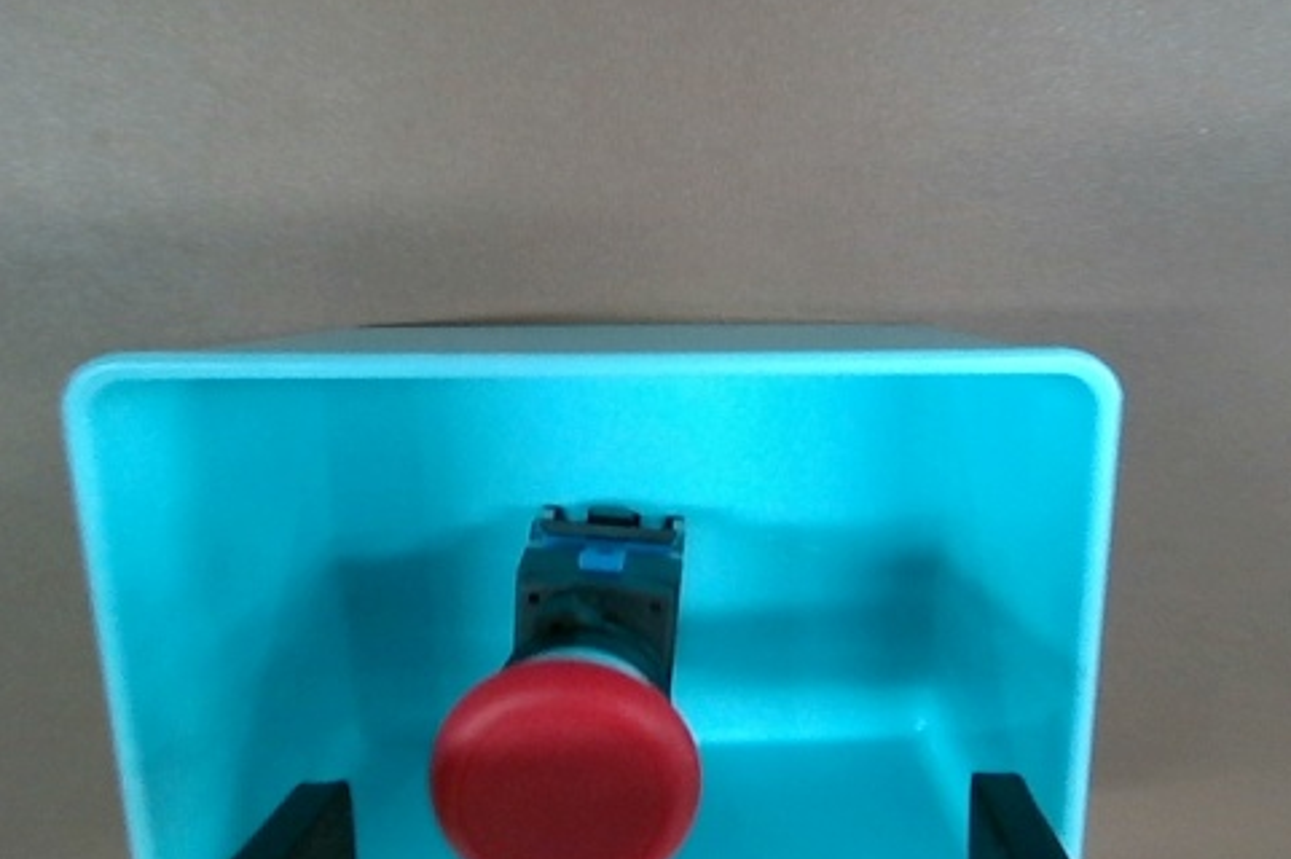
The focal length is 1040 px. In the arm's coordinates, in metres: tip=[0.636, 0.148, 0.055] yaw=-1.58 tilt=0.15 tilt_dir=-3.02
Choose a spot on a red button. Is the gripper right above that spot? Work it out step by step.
Red button: at (564, 769)
Where the gripper would land: (667, 802)
Offset right in the picture: about -0.013 m
Offset up in the picture: about 0.013 m
Picture right, in the arm's axes = (cos(yaw), sin(yaw)) = (cos(-1.58), sin(-1.58)) = (-0.009, -1.000)
Picture up, in the arm's axes = (-sin(yaw), cos(yaw)) = (1.000, -0.009)
Move = offset right * picture right + offset up * picture up = -0.013 * (-0.009, -1.000) + 0.013 * (1.000, -0.009) = (0.013, 0.013) m
Goal = tip + move = (0.636, 0.148) + (0.013, 0.013) = (0.649, 0.161) m
Distance to move = sqrt(0.013^2 + 0.013^2) = 0.018 m
Lined up (within 0.02 m)? 0.018 < 0.02, so yes
